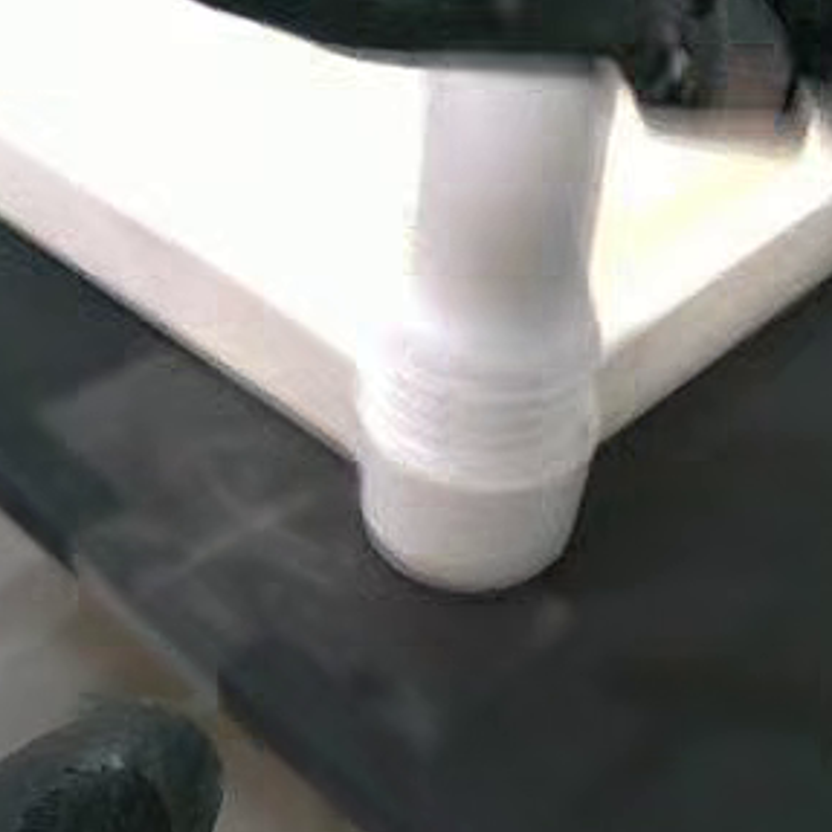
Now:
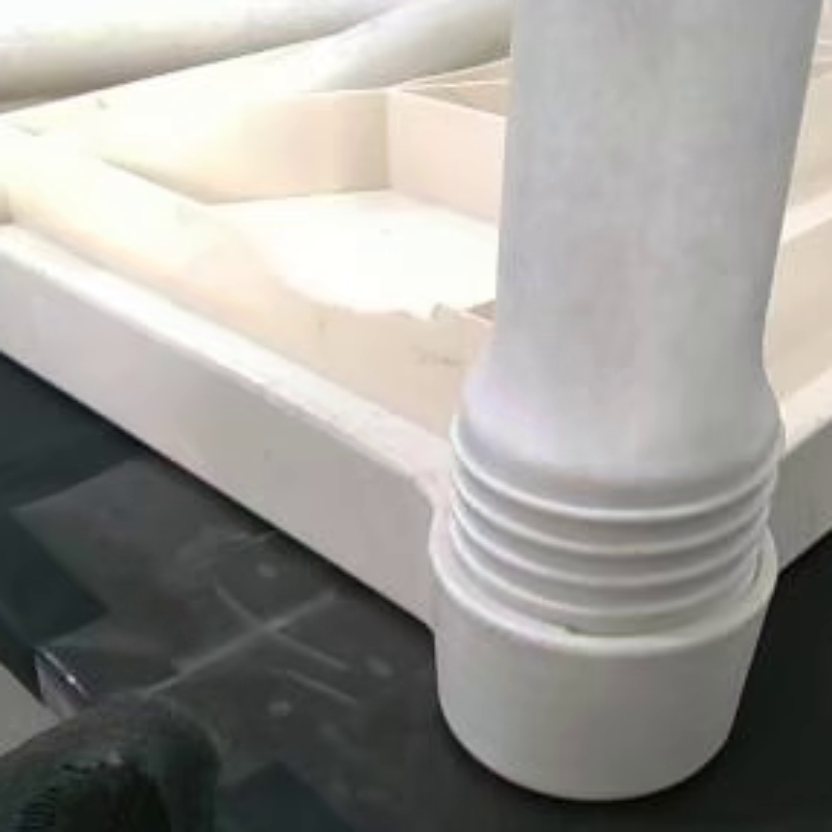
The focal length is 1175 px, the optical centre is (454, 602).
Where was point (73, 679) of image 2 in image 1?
[102, 562]
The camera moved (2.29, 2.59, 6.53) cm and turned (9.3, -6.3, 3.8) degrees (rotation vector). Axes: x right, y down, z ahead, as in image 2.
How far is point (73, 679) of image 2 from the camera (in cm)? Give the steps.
Match in image 1: (102, 562)
Lens distortion: small
Corrected for the turn = (102, 562) rotated by (-9.3, 6.3, -3.8) degrees = (241, 771)
Parallax in x = 241 - 73 = 168 px
Pixels from centre = 241 - 454 = -213 px
Depth = (focal length × move right - pixels from centre × move ahead) / parallax = (1175 × 2.29 - (-213) × 6.53) / 168 = (2690.75 - (-1390.89)) / 168 = 4081.64 / 168 = 24.3 cm
